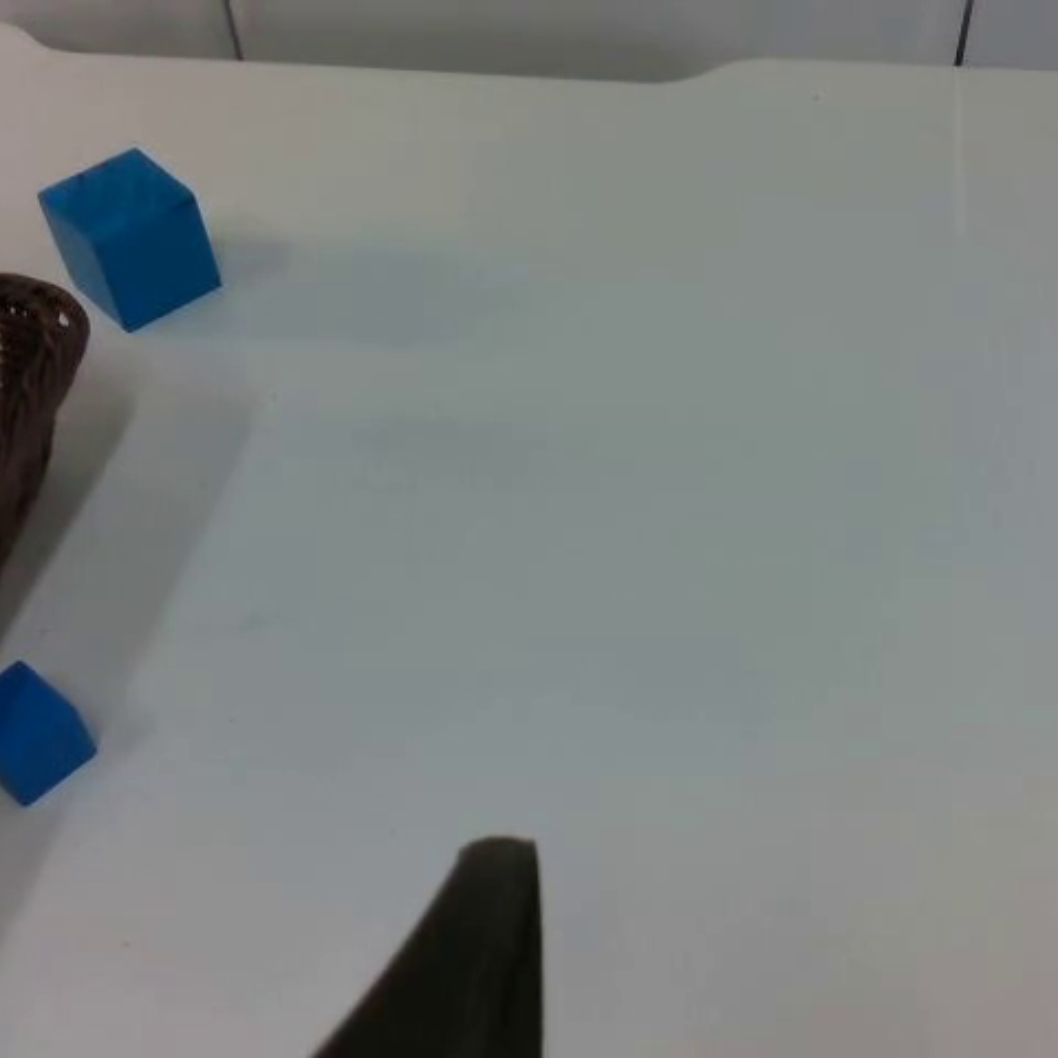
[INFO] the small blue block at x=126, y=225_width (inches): 2.5
